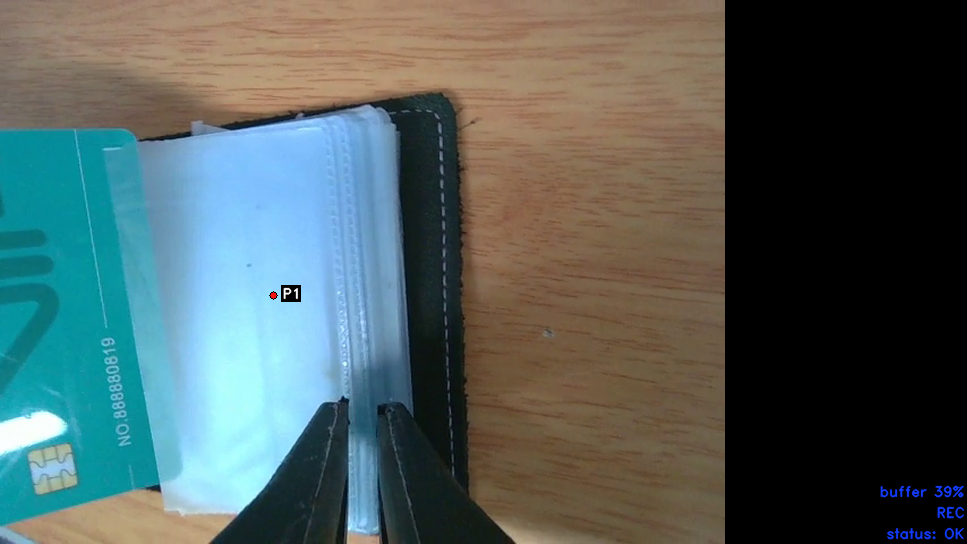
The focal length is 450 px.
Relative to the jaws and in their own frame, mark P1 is 0.020 metres left, 0.023 metres up and 0.017 metres forward.
